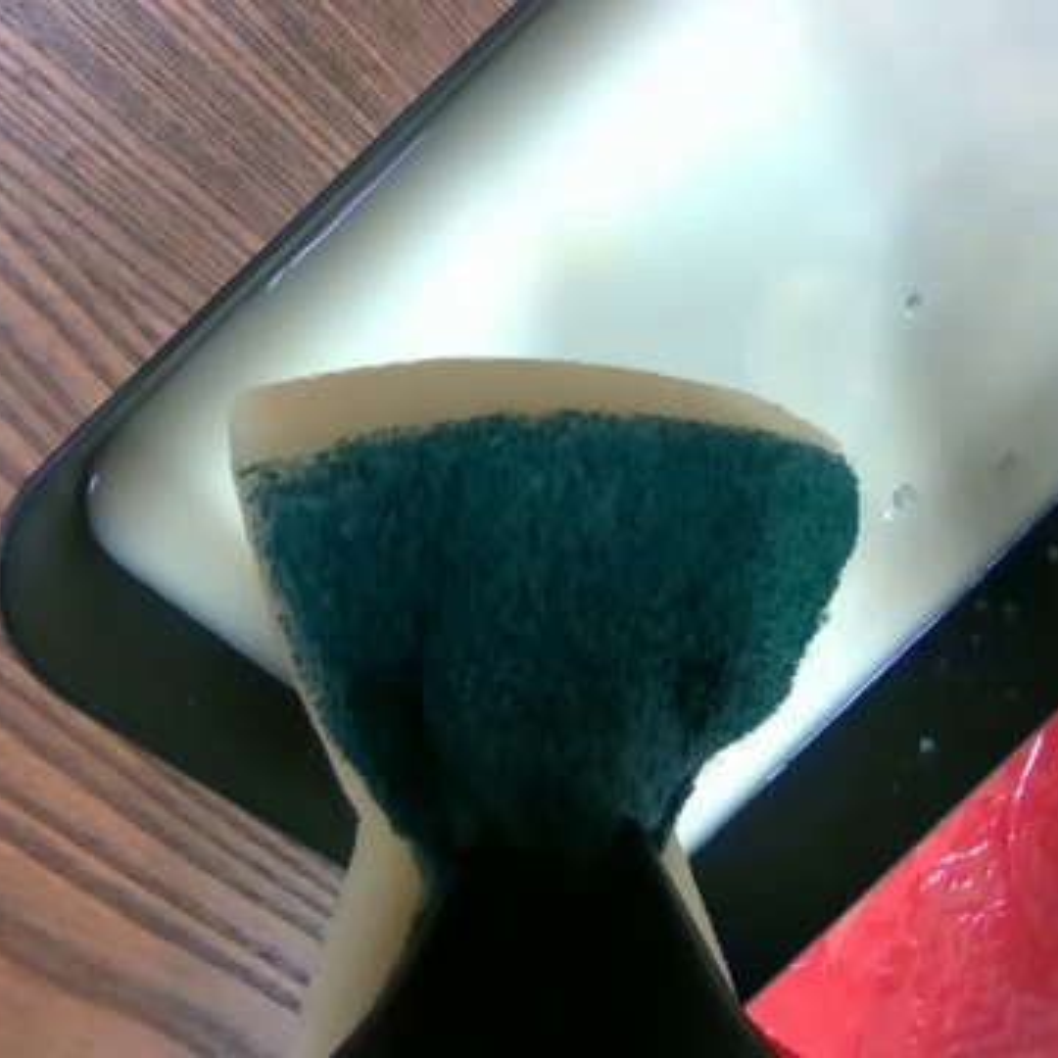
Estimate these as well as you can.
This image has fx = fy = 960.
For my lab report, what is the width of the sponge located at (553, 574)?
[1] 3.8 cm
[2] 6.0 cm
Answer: [1] 3.8 cm
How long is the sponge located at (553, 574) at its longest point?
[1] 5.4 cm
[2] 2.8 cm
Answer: [1] 5.4 cm
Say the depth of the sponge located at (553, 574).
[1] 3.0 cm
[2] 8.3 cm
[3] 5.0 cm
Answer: [2] 8.3 cm
